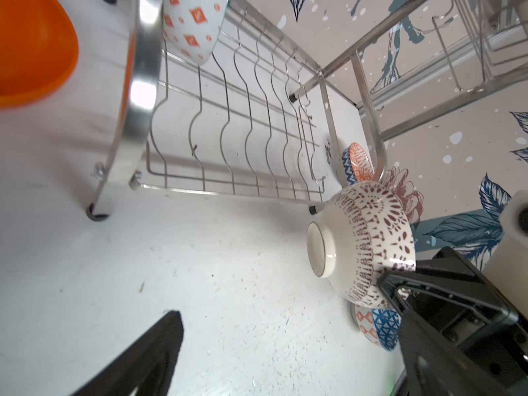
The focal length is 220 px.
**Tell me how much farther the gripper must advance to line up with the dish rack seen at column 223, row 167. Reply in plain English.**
Projected onto the approach axis, the distance from the fingertips to the dish rack seen at column 223, row 167 comes to 21.8 centimetres.

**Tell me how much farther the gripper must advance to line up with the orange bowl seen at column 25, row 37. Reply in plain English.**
Projected onto the approach axis, the distance from the fingertips to the orange bowl comes to 13.2 centimetres.

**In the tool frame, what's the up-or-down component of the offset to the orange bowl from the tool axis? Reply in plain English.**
The TCP, moving up or down in the tool frame to center on the orange bowl, needs to go 11.0 centimetres up.

